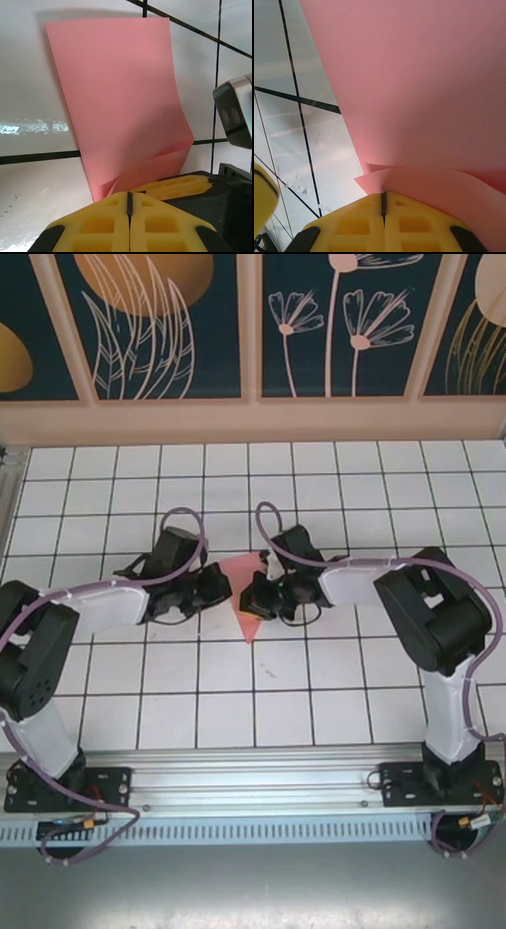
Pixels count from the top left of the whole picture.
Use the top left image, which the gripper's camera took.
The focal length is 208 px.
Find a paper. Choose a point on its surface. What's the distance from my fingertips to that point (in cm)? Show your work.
Where the fingertips would meet: at (130, 202), depth: about 9.4 cm
Paper: at (123, 94), depth: about 13.7 cm
Ahead = object depth - fingertip depth = 13.7 - 9.4 = 4.3 cm
Right of the fingertips: about -0.4 cm
Down from the fingertips: about -5.6 cm
Distance = sqrt(ahead^2 + right^2 + down^2) = sqrt(4.3^2 + (-0.4)^2 + (-5.6)^2) = 7.1 cm
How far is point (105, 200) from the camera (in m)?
0.082
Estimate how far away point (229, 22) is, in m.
0.217
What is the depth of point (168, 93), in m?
0.165
